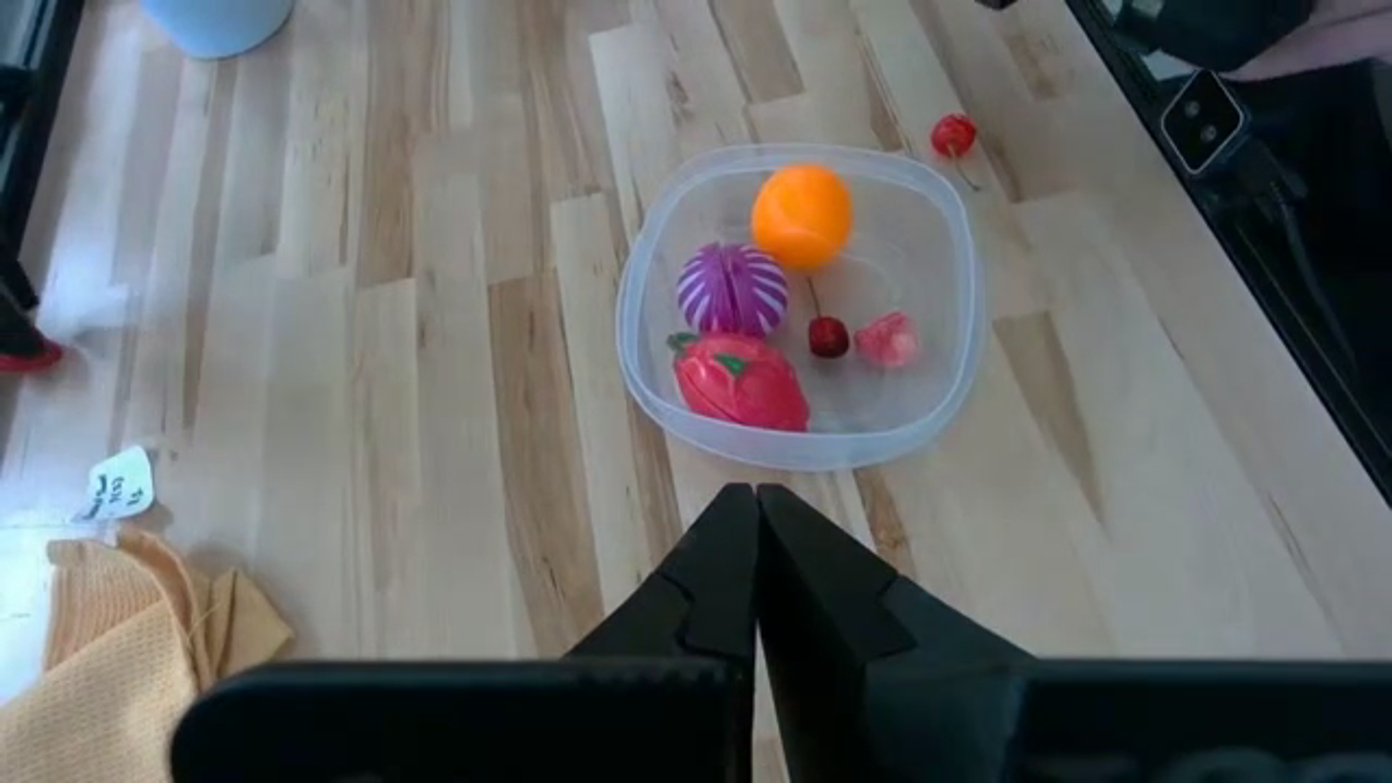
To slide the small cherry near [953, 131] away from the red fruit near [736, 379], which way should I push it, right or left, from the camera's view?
right
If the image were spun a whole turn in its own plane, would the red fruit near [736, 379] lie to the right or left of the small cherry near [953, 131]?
left
